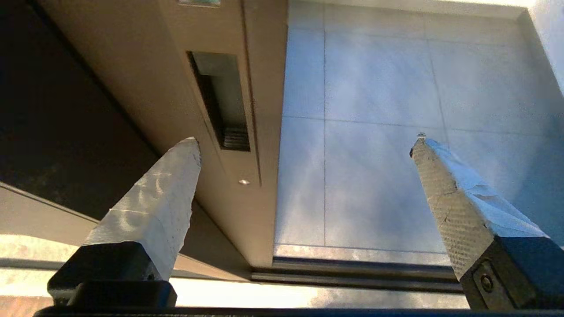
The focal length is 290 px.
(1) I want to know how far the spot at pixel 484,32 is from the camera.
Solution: 167 centimeters.
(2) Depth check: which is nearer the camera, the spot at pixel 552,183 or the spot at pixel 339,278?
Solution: The spot at pixel 339,278.
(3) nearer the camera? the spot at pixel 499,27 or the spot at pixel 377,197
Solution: The spot at pixel 377,197.
